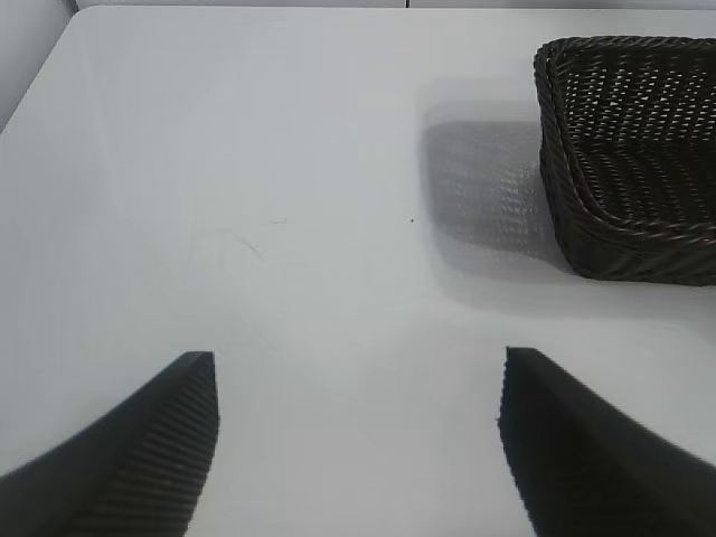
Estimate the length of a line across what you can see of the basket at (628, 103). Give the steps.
Physical size ≈ 19.4 cm
Opposite edges: (625, 37), (625, 279)
Size in the image = 279 - 37 = 242 px
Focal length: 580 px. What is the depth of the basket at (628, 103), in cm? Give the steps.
Depth = focal length · physical size / size in the image = 580 · 19.4 / 242 = 46.5 cm
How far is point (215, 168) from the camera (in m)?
0.499
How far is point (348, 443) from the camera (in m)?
0.349
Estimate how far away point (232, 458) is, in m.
0.341
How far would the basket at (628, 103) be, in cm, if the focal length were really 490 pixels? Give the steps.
Depth = focal length · physical size / size in the image = 490 · 19.4 / 242 = 39.3 cm
